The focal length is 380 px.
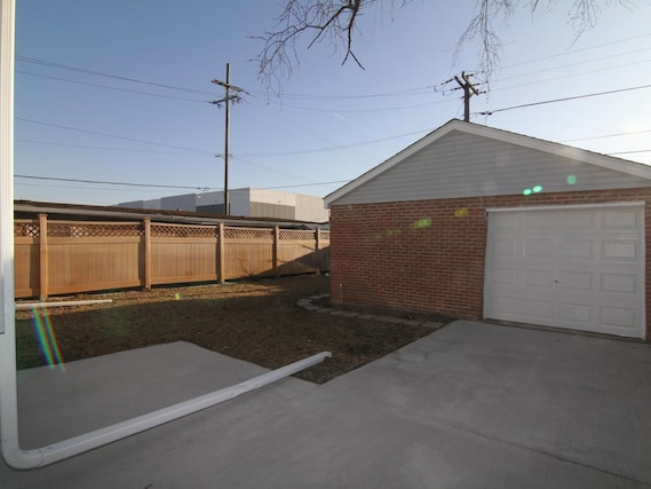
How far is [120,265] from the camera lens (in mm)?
11091

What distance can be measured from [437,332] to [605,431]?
11.3ft

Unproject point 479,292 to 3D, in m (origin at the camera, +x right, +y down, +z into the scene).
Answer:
(3.03, 0.94, 7.36)

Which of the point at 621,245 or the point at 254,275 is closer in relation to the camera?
the point at 621,245

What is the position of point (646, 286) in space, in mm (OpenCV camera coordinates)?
(4985, 655, 5719)

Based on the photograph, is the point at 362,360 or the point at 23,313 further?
the point at 23,313

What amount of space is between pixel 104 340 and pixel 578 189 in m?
8.16

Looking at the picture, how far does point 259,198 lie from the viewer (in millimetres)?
44041

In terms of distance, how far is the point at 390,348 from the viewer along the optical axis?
5666 mm

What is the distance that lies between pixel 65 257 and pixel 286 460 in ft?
31.7

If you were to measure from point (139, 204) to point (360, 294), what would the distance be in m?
55.4

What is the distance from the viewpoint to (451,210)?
25.6 ft

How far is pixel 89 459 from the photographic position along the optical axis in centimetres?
285

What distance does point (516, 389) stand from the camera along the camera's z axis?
405 centimetres

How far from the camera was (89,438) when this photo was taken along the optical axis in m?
3.00

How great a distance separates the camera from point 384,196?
877cm

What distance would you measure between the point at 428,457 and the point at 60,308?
8.98 meters

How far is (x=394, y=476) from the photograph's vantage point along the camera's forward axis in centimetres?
258

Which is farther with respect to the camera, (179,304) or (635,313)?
(179,304)

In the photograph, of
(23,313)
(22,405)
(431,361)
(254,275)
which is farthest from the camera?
(254,275)

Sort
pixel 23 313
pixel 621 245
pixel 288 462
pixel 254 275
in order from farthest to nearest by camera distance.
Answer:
pixel 254 275, pixel 23 313, pixel 621 245, pixel 288 462

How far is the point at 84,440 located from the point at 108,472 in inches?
17.2

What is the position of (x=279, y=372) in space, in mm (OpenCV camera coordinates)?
(-525, 1482, 4434)
